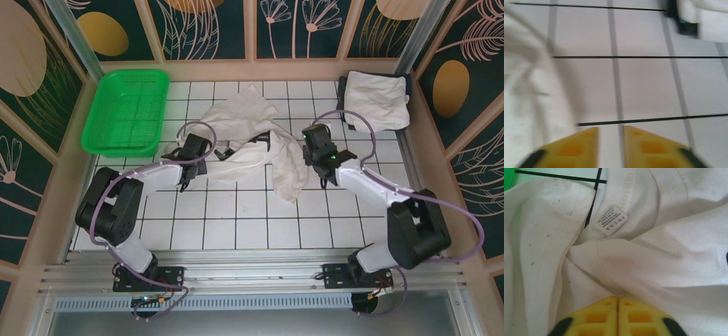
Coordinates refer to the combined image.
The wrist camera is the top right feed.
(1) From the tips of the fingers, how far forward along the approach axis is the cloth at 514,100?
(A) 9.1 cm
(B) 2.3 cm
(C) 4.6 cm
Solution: A
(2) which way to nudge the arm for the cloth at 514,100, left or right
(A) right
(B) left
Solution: B
